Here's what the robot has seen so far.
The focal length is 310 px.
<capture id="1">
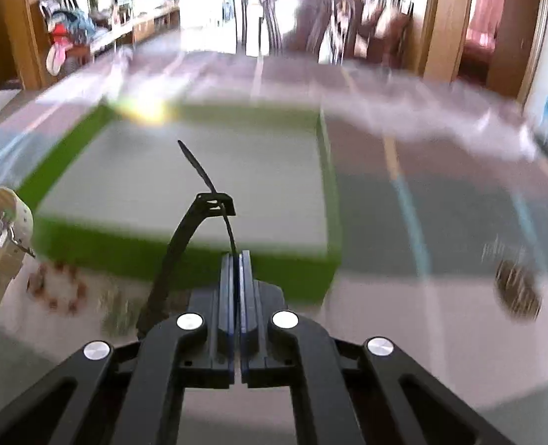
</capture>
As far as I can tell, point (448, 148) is 0.43 metres from the camera.
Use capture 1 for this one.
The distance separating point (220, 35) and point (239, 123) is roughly 4.12 metres.
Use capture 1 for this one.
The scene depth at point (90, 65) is 0.62 metres.
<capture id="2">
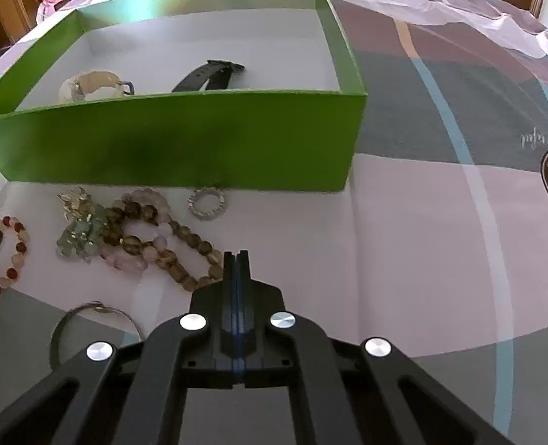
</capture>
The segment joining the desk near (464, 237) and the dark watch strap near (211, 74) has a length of 0.21 metres.
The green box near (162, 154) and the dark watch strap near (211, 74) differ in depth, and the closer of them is the green box.
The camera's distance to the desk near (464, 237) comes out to 0.17 metres.
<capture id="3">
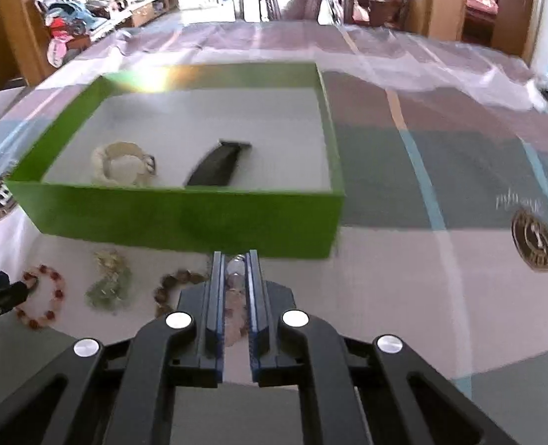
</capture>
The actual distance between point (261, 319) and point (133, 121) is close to 0.36 metres.
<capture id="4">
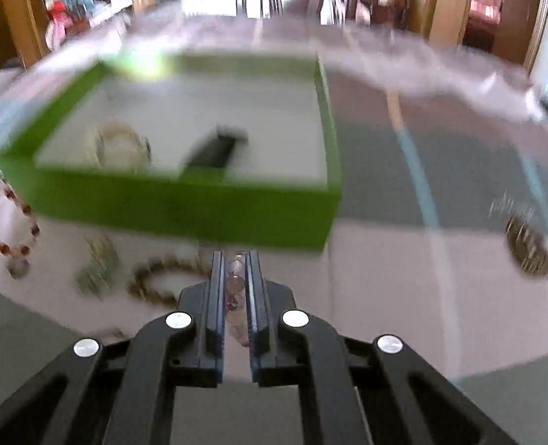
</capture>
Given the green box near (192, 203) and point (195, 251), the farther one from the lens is point (195, 251).
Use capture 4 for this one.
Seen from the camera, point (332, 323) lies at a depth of 0.20 metres.
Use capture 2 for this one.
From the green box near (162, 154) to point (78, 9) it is 0.26 metres.
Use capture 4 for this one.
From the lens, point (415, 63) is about 0.50 metres away.
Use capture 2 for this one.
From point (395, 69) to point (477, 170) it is 0.14 metres.
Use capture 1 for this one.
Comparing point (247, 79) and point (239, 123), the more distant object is point (247, 79).
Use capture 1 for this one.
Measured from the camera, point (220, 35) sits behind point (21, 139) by 3.22 metres.
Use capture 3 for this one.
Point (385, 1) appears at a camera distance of 1.92 metres.
